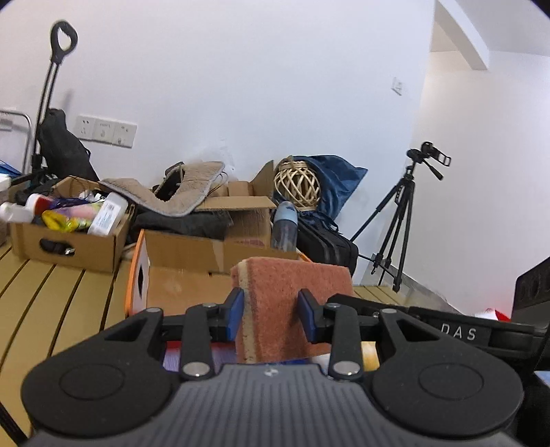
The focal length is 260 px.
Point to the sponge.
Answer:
(292, 285)

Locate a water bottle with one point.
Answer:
[284, 224]

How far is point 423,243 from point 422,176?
0.65m

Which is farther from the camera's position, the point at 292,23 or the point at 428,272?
the point at 428,272

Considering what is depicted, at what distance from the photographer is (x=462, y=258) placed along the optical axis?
5.732 ft

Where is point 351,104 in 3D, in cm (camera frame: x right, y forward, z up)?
(38.3, 109.7, 61.5)

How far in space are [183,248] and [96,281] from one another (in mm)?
171

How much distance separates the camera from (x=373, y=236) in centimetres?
141.7

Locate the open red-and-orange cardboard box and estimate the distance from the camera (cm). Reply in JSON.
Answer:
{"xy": [179, 275], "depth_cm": 43.7}

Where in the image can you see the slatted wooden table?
(52, 309)

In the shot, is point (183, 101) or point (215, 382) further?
point (183, 101)

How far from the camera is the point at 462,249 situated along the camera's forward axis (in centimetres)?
175.3

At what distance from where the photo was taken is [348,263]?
87.3 centimetres

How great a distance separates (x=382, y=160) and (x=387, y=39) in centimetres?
72.6

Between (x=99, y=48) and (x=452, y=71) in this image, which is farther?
(x=452, y=71)

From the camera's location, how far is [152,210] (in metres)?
0.51

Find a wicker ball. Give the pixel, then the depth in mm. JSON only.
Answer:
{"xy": [299, 182], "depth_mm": 953}

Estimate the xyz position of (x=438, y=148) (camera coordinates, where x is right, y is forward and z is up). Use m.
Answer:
(1.619, 2.038, 0.810)

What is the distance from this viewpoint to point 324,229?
0.94 m

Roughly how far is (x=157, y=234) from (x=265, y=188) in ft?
1.36

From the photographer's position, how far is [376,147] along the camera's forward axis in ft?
4.07

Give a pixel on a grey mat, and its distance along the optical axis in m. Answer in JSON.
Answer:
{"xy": [193, 193], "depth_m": 0.602}

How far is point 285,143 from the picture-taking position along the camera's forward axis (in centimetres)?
104.8
